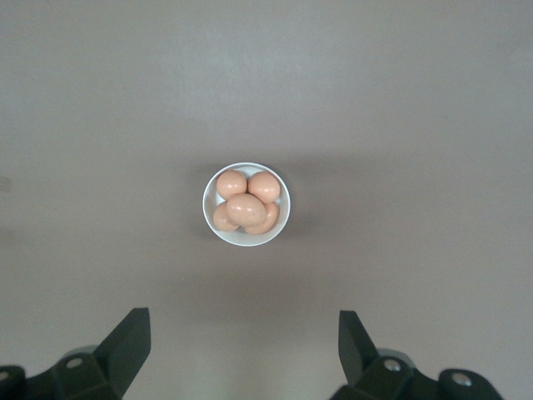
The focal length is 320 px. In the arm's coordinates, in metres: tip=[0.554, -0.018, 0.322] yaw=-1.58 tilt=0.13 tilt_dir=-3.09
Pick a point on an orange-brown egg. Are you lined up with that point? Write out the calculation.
Orange-brown egg: pixel (272, 210)
Where the gripper would land: (256, 198)
Error right in the picture ~ 0.021 m
Error up in the picture ~ -0.023 m
Picture right, in the arm's axes = (cos(yaw), sin(yaw)) = (cos(-1.58), sin(-1.58)) = (-0.009, -1.000)
Picture up, in the arm's axes = (-sin(yaw), cos(yaw)) = (1.000, -0.009)
Move = error right * picture right + error up * picture up = 0.021 * (-0.009, -1.000) + (-0.023) * (1.000, -0.009) = (-0.023, -0.021) m
Goal = tip + move = (0.554, -0.018) + (-0.023, -0.021) = (0.531, -0.039) m
Length of the move = sqrt((-0.023)**2 + (-0.021)**2) = 0.031 m
Lined up (within 0.02 m)? 0.031 >= 0.02, so no
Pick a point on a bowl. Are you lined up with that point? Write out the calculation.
Bowl: pixel (237, 237)
Where the gripper would land: (256, 198)
Error right in the picture ~ -0.028 m
Error up in the picture ~ -0.063 m
Picture right, in the arm's axes = (cos(yaw), sin(yaw)) = (cos(-1.58), sin(-1.58)) = (-0.009, -1.000)
Picture up, in the arm's axes = (-sin(yaw), cos(yaw)) = (1.000, -0.009)
Move = error right * picture right + error up * picture up = -0.028 * (-0.009, -1.000) + (-0.063) * (1.000, -0.009) = (-0.063, 0.029) m
Goal = tip + move = (0.554, -0.018) + (-0.063, 0.029) = (0.491, 0.011) m
Length of the move = sqrt((-0.063)**2 + 0.029**2) = 0.069 m
Lined up (within 0.02 m)? 0.069 >= 0.02, so no
